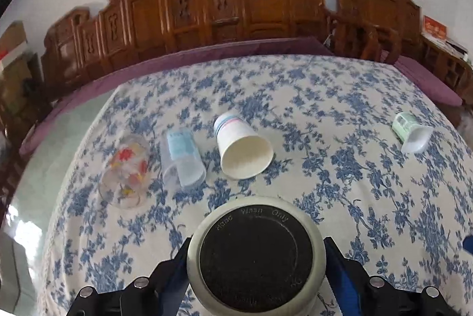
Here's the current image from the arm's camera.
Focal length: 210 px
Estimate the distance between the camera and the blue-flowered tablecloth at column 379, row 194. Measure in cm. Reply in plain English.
Roughly 27 centimeters from the viewpoint.
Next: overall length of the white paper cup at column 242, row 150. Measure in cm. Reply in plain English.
Somewhere around 10 centimeters.
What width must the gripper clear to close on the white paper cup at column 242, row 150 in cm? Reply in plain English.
It measures about 6 centimeters.
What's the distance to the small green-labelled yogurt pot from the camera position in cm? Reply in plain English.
The depth is 28 centimeters.
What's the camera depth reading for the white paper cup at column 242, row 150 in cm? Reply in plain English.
26 centimeters from the camera.
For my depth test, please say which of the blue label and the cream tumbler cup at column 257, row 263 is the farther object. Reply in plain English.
The blue label is further.
